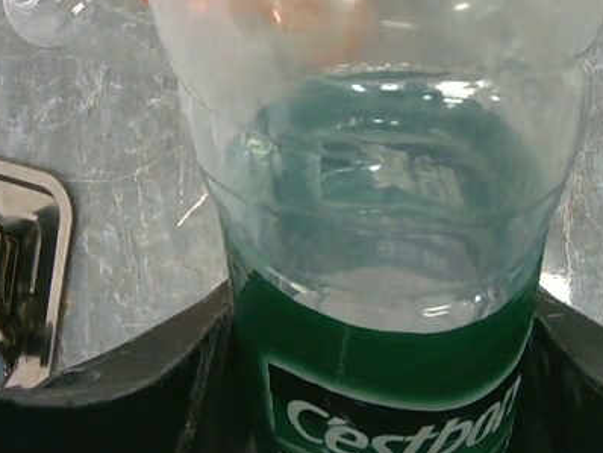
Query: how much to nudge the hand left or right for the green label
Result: right: 1 millimetre
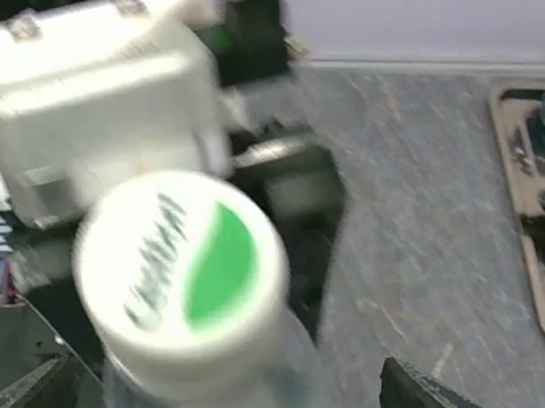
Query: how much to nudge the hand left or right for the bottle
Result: left: 2 millimetres
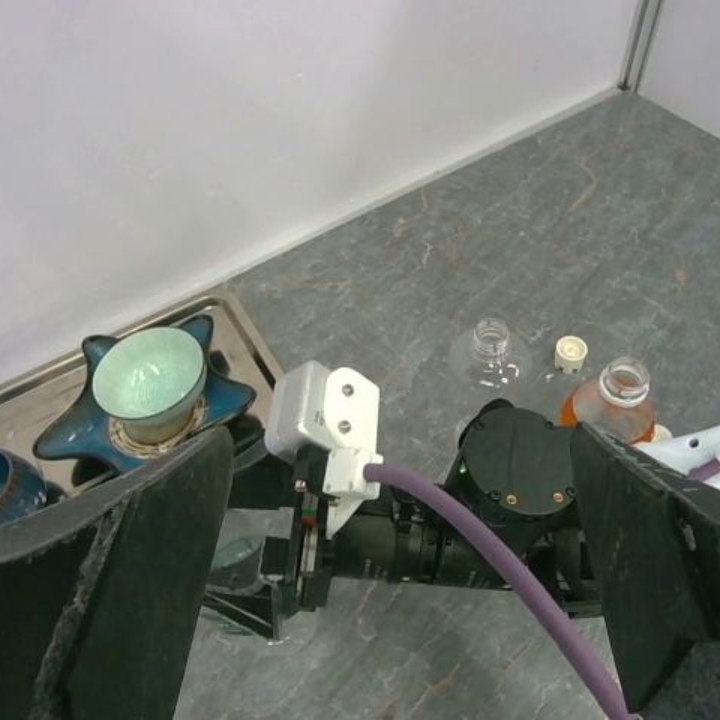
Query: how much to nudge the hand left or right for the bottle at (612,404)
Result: right: 134 millimetres
